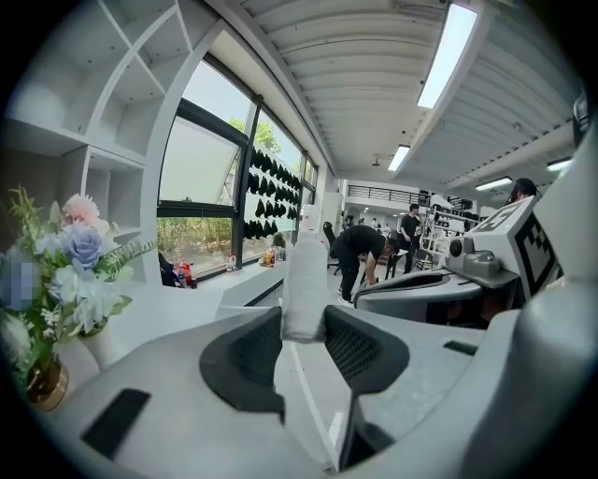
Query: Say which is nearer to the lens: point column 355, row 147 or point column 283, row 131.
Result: point column 283, row 131
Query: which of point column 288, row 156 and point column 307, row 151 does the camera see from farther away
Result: point column 307, row 151
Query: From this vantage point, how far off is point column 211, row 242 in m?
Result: 1.36
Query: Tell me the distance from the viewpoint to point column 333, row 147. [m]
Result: 3.02
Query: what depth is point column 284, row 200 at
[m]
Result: 2.48
